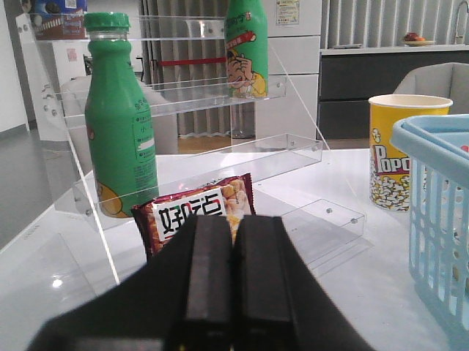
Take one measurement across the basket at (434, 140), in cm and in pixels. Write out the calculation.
Real size ≈ 20.4 cm
Edge pixels: (430, 115), (430, 308)
Apparent size = 308 − 115 = 193 px
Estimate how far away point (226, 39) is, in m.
0.538
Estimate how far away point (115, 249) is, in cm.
51.6
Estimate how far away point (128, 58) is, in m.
0.361
